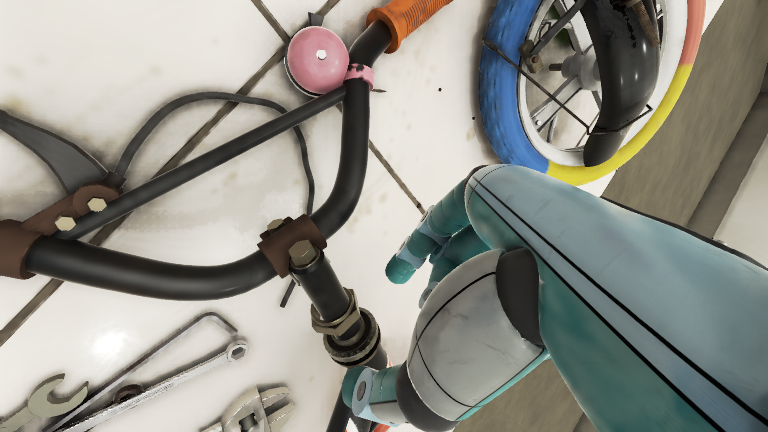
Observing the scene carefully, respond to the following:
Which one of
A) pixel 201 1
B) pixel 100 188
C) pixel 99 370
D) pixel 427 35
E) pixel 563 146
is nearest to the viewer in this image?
pixel 100 188

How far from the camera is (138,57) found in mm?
177

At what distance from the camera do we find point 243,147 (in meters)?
0.185

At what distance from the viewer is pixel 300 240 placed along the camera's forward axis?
0.186m

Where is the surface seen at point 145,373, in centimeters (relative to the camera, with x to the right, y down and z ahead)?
(-17.3, 11.4, 22.6)

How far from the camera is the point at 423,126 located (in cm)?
31.5

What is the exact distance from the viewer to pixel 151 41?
0.585ft

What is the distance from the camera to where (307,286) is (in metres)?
0.183

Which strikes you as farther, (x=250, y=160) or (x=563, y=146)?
(x=563, y=146)

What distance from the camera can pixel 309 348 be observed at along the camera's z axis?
30.9 centimetres

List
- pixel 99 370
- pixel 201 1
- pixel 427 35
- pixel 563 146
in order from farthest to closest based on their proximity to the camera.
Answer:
pixel 563 146
pixel 427 35
pixel 99 370
pixel 201 1

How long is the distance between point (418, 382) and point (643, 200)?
1.017 metres

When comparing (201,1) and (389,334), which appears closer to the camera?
(201,1)

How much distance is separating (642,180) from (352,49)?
88.5 centimetres

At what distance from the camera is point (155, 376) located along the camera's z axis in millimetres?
231

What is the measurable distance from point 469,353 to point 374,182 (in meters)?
0.226

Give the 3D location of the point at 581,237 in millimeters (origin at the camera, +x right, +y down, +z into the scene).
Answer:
(46, 5, 72)

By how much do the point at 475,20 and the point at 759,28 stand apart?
1.505 meters

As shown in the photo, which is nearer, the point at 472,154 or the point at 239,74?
the point at 239,74

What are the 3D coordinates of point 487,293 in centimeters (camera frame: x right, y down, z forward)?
(2.8, 2.1, 8.4)

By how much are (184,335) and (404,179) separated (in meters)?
0.228

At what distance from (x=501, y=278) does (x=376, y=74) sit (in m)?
0.233

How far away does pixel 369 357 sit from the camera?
0.738 feet
